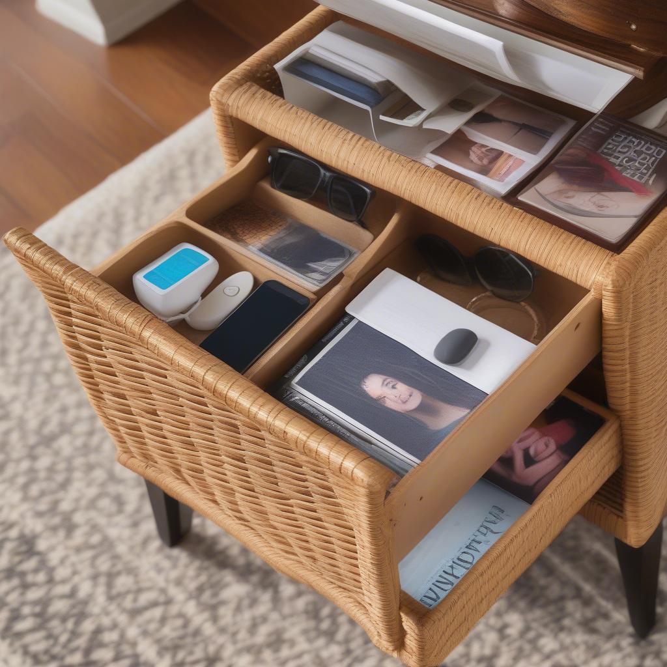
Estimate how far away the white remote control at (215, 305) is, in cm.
100.3
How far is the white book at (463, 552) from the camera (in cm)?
97.8
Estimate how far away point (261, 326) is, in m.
0.955
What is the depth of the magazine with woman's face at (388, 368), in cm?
90.1
